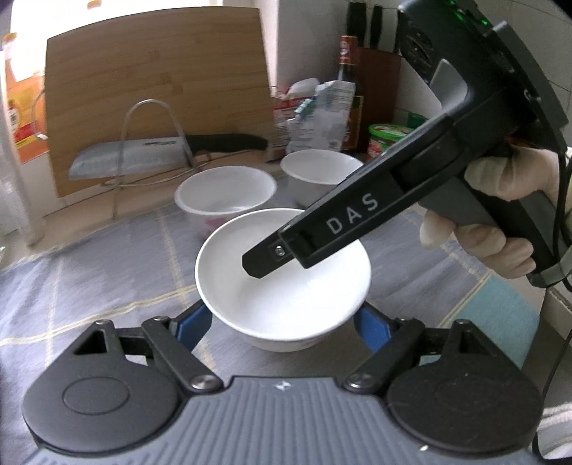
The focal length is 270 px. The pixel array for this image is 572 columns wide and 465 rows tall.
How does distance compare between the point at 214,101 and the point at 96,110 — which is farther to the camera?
the point at 214,101

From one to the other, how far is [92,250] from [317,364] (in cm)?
28.3

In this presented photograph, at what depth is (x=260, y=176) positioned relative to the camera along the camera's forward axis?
299 mm

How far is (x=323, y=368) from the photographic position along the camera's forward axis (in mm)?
178

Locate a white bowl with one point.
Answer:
[282,286]

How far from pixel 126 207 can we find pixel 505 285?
516 mm

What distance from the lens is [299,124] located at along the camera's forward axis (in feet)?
1.372

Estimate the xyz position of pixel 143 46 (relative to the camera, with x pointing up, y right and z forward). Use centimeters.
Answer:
(26.1, -19.3, 25.7)

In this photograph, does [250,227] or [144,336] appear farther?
[250,227]

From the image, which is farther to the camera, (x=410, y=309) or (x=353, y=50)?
(x=353, y=50)

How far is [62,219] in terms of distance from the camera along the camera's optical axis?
310 millimetres

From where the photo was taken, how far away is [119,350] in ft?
0.227

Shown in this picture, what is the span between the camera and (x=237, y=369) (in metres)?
0.176

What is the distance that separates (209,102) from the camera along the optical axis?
1.093 ft

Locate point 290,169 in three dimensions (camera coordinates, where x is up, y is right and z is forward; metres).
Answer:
(0.089, 0.008, 0.344)

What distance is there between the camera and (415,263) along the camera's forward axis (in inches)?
10.64

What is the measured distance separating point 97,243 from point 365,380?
1.100 feet

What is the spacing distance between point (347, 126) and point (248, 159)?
19.1 cm
